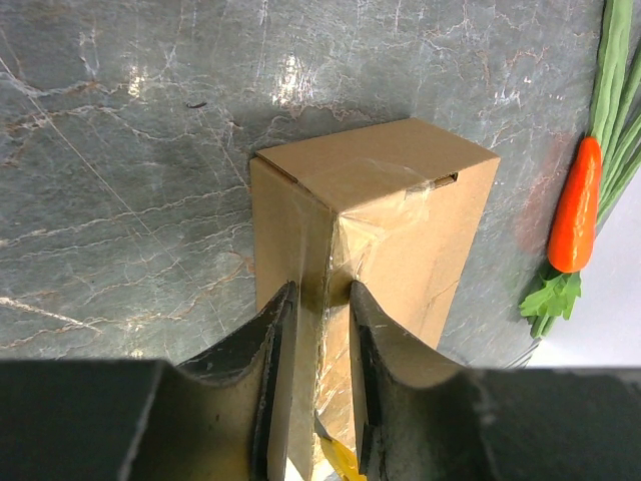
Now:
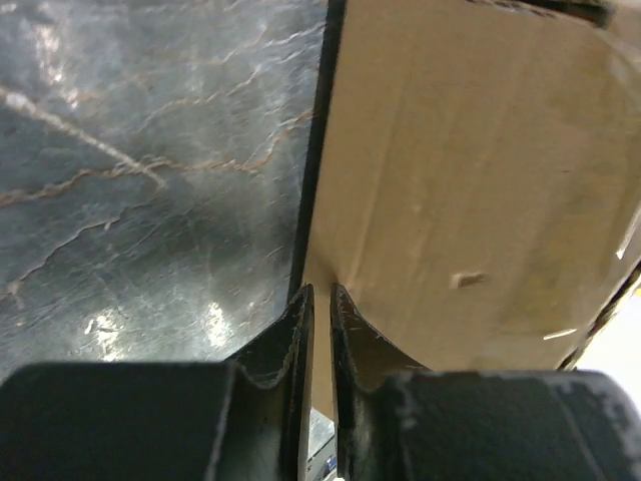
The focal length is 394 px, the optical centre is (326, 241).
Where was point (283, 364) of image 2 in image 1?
on the gripper
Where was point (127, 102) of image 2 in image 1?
[75, 291]
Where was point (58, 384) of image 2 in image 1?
on the gripper
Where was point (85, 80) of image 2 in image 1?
[47, 284]
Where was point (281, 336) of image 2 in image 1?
on the gripper
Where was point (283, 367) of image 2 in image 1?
on the gripper
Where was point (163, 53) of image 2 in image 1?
[103, 263]
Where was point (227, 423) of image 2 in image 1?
on the gripper
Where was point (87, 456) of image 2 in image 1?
on the gripper
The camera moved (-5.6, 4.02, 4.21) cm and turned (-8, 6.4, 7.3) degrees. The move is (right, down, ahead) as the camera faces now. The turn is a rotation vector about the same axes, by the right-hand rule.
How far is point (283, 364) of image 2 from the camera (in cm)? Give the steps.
Match in image 1: it moves with the camera, so can't triangulate
Depth by eye ≈ 7.5 cm
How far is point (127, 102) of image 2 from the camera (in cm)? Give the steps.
Match in image 1: (75, 291)
Lens distortion: small
With the camera's turn undone = (75, 291) rotated by (8, -6.4, -7.3) degrees = (18, 274)
Disparity in y = 274 − 102 = 172 px
Pixels from centre = 274 − 241 = 33 px
Depth = (focal length × move down − pixels from centre × move ahead) ÷ disparity = (394 × 4.02 − 33 × 4.21) ÷ 172 = (1583.88 − 138.93) ÷ 172 = 1444.95 ÷ 172 = 8.4 cm
